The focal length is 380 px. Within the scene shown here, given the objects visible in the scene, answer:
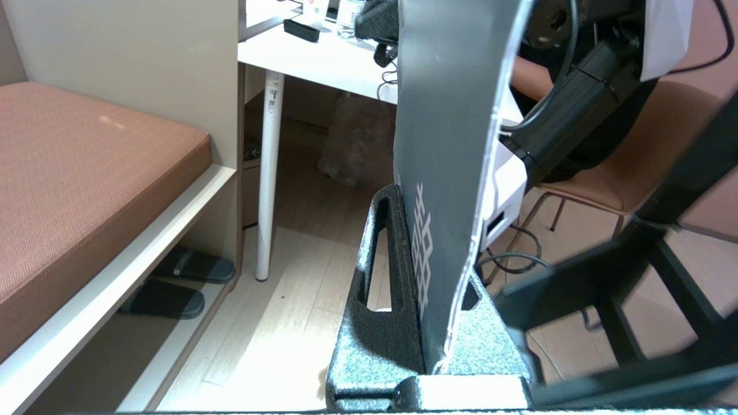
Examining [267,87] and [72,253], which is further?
[267,87]

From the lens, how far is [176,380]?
2.921 ft

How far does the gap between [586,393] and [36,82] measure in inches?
45.54

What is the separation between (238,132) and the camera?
86.0 cm

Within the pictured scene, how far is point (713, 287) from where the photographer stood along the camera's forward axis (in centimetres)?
169.2

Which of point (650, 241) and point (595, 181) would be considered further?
point (595, 181)

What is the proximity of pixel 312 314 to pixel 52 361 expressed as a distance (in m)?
0.703

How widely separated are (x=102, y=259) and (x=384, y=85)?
0.568 m

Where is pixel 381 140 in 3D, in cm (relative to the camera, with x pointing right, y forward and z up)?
(5.5, 163.4, 31.7)

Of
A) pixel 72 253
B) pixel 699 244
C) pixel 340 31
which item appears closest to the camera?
pixel 72 253

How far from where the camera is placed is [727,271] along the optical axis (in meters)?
1.831

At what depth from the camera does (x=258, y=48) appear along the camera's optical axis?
2.422 ft

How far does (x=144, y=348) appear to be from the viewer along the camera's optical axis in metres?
0.864

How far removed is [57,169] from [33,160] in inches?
1.82

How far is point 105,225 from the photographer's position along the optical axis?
578mm

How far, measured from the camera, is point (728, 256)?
6.386 feet

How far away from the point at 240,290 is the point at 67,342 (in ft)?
2.067

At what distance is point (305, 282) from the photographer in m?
1.217

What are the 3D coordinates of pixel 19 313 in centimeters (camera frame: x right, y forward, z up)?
(-43.7, 46.6, -12.5)

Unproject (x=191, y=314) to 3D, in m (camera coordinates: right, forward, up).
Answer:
(-0.450, 0.950, -0.259)

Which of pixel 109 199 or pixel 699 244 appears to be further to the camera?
pixel 699 244

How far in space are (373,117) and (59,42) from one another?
41.08 inches

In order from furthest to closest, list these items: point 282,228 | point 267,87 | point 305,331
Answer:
point 282,228, point 305,331, point 267,87
